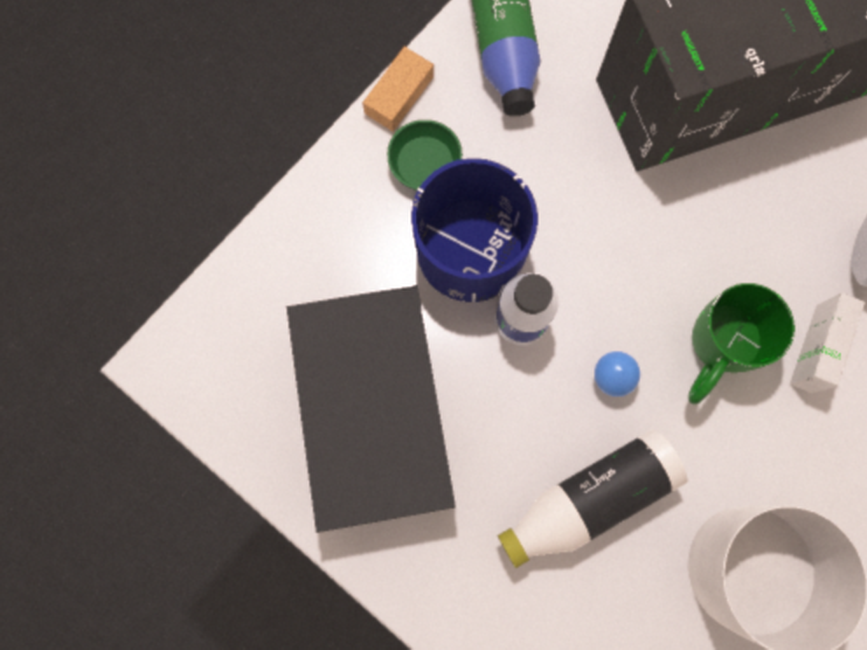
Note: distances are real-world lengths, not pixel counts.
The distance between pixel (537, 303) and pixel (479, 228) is 13.6 cm.
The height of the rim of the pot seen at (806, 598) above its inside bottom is 8.0 cm.
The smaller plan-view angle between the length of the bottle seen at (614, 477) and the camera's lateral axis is 29 deg.
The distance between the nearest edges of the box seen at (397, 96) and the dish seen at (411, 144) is 0.9 cm.
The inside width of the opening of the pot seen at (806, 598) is 10.4 cm.
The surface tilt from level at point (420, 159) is 0 deg.
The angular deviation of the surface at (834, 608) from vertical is 1 deg.
